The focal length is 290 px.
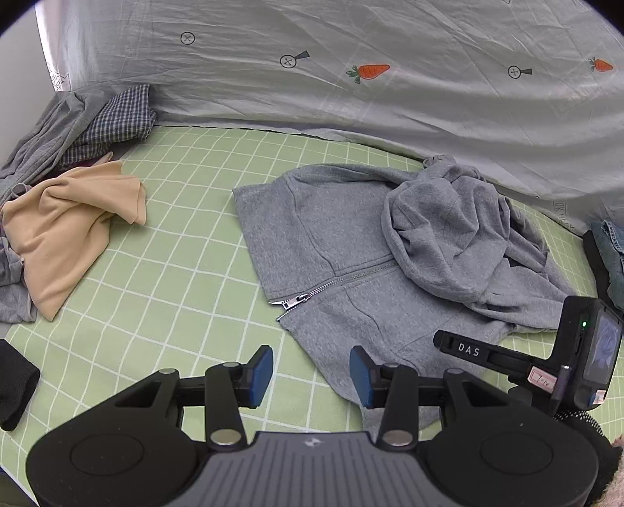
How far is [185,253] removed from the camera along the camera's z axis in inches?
12.74

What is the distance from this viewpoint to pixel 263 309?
0.302 meters

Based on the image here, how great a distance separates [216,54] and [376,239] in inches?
16.82

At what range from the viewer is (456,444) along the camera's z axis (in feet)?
0.173

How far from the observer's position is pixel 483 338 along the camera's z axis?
0.313 m

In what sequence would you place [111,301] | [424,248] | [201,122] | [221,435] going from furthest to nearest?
[201,122]
[424,248]
[111,301]
[221,435]

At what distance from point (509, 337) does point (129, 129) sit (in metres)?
0.673

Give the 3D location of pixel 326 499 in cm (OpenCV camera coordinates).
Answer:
(0.3, 3.9, 4.2)

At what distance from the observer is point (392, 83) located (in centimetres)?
40.4

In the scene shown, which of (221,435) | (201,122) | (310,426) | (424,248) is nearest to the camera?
(221,435)

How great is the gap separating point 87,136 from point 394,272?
21.31 inches

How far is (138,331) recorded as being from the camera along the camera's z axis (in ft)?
0.869

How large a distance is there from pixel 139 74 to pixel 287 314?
56.9cm

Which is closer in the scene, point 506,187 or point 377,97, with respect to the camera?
point 377,97

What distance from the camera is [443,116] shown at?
43.6 centimetres

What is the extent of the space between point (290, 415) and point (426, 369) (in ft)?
0.483

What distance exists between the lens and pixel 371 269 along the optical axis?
35.0 cm

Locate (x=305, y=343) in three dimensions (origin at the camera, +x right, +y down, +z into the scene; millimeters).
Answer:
(-6, 60, 285)

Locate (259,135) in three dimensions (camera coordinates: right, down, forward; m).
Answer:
(-0.095, -0.272, 0.478)

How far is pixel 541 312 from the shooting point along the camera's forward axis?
347mm

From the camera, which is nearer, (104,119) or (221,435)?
(221,435)

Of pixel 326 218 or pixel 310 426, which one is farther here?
pixel 326 218

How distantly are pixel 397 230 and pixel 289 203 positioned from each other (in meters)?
0.153
